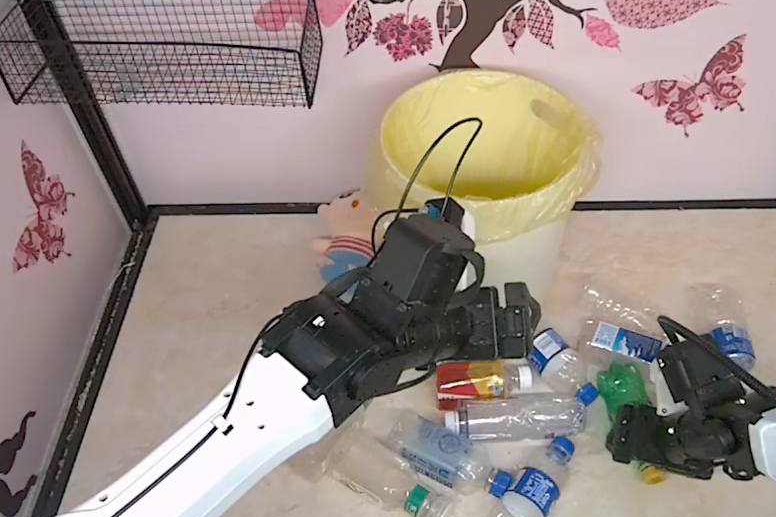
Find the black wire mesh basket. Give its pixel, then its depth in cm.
(218, 34), 123.4 cm
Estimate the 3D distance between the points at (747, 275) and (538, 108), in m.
0.451
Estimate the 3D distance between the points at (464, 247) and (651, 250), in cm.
70.8
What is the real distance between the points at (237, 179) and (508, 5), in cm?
60.0
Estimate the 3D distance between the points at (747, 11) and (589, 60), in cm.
22.7
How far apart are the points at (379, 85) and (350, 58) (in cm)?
6.1
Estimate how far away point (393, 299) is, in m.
0.535
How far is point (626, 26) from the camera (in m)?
1.045
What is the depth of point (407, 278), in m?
0.526
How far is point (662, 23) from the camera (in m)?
1.044
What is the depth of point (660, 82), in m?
1.127
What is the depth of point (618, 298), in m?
1.093
